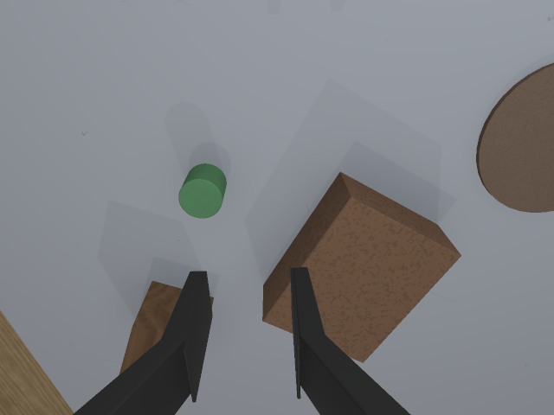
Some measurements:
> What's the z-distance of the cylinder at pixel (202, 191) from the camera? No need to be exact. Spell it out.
Twenty-four centimetres
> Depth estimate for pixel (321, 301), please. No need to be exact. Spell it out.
Twenty-six centimetres
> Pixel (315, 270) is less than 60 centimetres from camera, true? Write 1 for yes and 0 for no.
1
